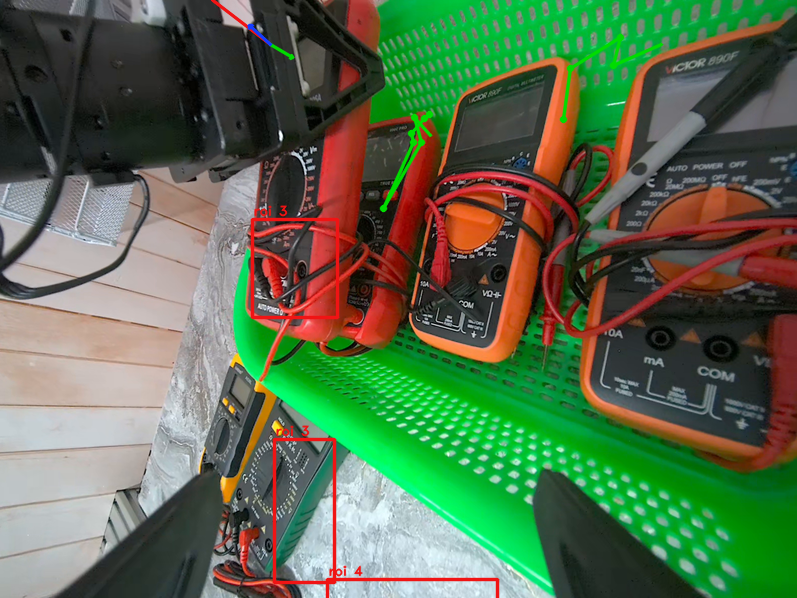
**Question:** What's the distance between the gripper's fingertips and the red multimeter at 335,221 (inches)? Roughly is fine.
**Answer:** Estimated at 5 inches.

